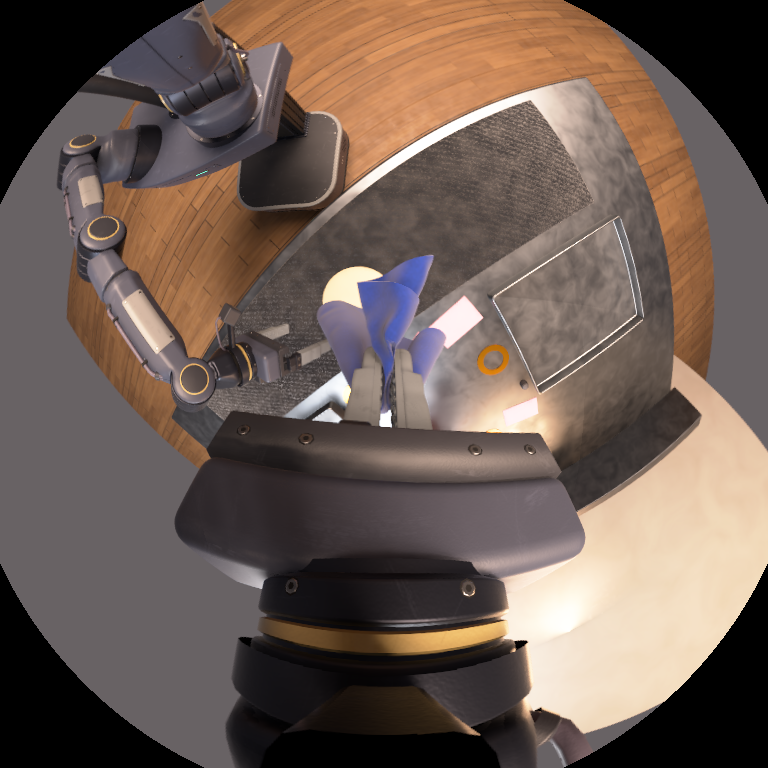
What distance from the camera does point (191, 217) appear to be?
3.319ft

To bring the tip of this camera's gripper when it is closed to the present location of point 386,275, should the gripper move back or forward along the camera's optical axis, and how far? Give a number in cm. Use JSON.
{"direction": "back", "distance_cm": 2.6}

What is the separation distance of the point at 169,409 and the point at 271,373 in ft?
8.21

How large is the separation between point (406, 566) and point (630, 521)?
204.3 centimetres

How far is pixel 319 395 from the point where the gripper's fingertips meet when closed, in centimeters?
59.4

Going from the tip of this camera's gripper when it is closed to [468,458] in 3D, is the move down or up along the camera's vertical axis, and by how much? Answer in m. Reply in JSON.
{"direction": "down", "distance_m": 0.036}

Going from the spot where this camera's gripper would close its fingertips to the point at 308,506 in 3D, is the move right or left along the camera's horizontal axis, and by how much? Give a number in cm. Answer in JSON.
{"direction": "left", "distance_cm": 1.9}

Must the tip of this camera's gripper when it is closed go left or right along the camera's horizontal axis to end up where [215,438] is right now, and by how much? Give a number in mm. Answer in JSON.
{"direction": "left", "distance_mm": 53}

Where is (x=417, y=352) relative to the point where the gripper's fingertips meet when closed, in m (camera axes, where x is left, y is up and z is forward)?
(-0.023, 0.009, 0.023)

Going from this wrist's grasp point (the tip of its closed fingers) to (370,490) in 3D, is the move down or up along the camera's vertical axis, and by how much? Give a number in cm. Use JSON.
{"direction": "down", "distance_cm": 4.0}

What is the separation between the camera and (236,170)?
890 mm

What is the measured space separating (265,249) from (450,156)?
116.0 centimetres

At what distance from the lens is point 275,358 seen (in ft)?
1.17

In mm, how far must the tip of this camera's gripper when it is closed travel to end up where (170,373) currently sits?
299

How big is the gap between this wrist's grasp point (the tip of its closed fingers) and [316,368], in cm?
53.3

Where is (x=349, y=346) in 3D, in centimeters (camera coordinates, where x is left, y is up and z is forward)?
(2.7, 2.9, 19.5)

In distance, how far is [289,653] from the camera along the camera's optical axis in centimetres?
2.3

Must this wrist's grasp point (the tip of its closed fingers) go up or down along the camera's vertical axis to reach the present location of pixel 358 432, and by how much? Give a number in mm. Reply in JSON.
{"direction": "down", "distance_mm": 29}

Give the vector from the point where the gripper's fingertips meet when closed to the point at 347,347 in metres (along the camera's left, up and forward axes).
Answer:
(0.030, 0.014, 0.032)

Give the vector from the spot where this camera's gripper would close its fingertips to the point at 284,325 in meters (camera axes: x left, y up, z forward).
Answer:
(0.202, 0.103, 0.316)
